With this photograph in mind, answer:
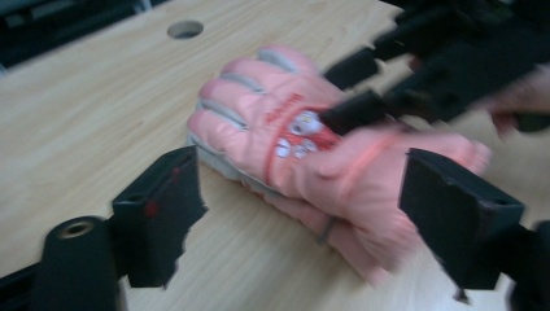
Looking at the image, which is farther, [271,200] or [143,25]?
[143,25]

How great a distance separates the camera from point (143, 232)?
6.7cm

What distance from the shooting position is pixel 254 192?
23.4cm

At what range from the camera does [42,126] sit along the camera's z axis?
0.281 m

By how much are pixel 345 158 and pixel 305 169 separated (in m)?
0.026

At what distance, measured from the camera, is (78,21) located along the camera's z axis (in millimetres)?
1546

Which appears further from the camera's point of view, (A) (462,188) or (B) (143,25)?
(B) (143,25)

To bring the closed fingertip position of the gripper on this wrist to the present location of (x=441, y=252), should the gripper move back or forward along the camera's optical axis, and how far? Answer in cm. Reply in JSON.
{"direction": "back", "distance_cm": 3.6}

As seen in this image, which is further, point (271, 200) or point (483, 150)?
point (271, 200)

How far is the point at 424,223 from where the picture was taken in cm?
8.5

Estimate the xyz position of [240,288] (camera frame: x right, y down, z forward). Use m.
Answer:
(-0.024, 0.091, 0.192)

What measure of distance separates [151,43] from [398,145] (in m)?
0.346

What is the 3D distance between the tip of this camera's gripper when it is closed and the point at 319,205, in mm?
63

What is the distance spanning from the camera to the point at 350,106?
17.1 cm

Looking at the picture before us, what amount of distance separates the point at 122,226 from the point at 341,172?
0.377 feet

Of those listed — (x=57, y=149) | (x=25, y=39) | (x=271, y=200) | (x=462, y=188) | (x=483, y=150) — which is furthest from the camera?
(x=25, y=39)

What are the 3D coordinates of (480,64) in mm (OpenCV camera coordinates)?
(94, -42, 128)

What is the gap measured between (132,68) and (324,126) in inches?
10.58

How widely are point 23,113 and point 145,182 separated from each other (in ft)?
1.044

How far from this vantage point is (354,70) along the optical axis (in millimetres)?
209

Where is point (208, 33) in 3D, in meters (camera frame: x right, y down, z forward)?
(-0.092, -0.168, 0.384)

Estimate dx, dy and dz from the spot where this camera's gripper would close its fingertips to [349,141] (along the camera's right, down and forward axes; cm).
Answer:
(3.4, -1.6, 5.1)

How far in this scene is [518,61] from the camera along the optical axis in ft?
0.414

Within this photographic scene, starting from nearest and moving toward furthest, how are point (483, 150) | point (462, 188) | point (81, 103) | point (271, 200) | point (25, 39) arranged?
point (462, 188)
point (483, 150)
point (271, 200)
point (81, 103)
point (25, 39)

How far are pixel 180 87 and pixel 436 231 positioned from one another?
11.71 inches

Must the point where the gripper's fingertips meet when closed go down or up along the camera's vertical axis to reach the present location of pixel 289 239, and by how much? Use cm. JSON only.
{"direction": "down", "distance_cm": 5.5}

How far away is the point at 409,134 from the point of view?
0.157m
